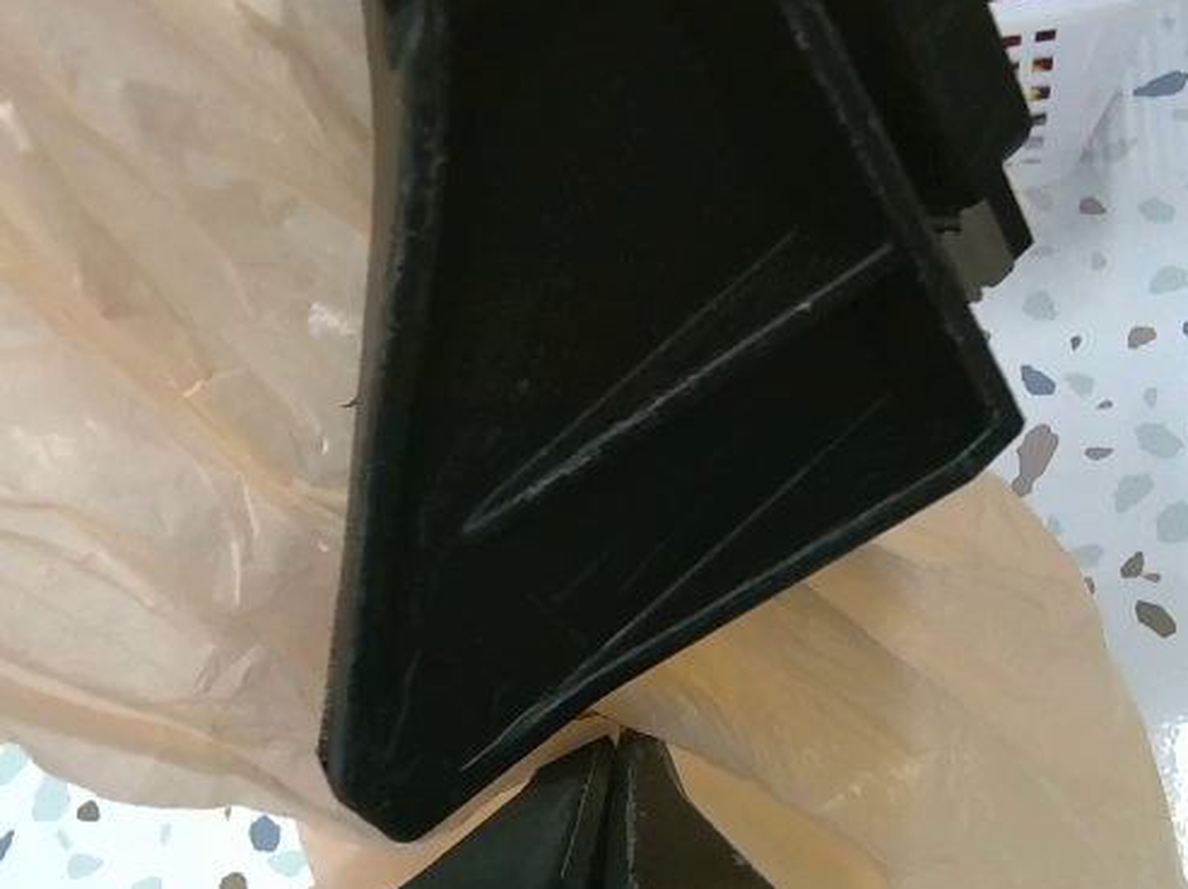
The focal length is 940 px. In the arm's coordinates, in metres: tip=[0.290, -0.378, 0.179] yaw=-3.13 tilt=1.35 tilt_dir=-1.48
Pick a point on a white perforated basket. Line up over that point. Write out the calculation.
White perforated basket: at (1071, 42)
Going straight down, the gripper lands at: (619, 733)
Error right in the picture ≈ 0.119 m
Error up in the picture ≈ 0.241 m
Picture right, in the arm's axes = (cos(yaw), sin(yaw)) = (cos(-3.13), sin(-3.13)) = (-1.000, -0.012)
Picture up, in the arm's axes = (-sin(yaw), cos(yaw)) = (0.012, -1.000)
Move = error right × picture right + error up × picture up = 0.119 × (-1.000, -0.012) + 0.241 × (0.012, -1.000) = (-0.116, -0.242) m
Goal = tip + move = (0.290, -0.378) + (-0.116, -0.242) = (0.174, -0.620) m
Length of the move = √((-0.116)² + (-0.242)²) = 0.268 m
Lined up already (within 0.02 m)? 0.268 ≥ 0.02, so no
